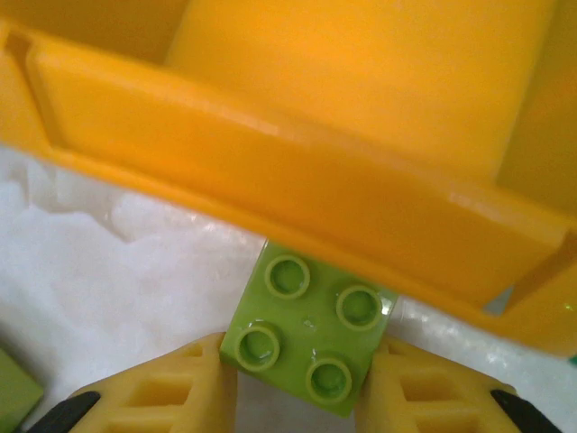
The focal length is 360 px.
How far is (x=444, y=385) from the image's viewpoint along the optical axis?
0.218 ft

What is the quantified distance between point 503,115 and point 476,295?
0.190 feet

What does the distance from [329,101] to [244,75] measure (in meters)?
0.025

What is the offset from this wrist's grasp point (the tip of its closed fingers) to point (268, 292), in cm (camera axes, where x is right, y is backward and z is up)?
(-0.5, 1.6, 2.0)

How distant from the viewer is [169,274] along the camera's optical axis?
4.01 inches

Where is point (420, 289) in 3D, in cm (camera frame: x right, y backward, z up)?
(2.4, -6.3, -1.2)

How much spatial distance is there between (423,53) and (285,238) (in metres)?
0.069

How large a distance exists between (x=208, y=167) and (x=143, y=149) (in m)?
0.013

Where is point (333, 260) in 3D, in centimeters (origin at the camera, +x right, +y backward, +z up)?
(0.8, -6.5, -0.7)

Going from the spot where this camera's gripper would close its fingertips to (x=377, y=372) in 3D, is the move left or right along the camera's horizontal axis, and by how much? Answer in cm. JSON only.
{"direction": "right", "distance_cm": 1.7}

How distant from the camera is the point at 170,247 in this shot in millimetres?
103

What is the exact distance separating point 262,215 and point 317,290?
0.84 inches

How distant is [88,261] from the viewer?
0.104m

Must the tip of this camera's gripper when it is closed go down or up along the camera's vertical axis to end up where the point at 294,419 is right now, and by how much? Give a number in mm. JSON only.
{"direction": "down", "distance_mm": 19}

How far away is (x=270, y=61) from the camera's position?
0.327 ft

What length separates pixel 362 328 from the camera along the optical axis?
72 mm

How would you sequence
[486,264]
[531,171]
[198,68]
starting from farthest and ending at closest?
[198,68] → [531,171] → [486,264]

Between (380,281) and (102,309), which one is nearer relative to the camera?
(380,281)

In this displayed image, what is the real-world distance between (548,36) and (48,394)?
17.1 centimetres

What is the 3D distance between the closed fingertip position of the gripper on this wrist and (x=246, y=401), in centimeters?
1.9

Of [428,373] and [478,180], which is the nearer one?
[428,373]

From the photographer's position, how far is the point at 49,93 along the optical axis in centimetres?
6.2

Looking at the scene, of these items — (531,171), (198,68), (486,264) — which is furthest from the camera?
(198,68)

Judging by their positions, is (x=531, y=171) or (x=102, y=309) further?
(x=102, y=309)

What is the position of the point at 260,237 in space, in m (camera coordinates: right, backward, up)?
(-0.008, -0.101, -0.005)

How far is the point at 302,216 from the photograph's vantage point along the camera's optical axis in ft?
0.208

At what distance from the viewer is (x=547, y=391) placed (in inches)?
3.57
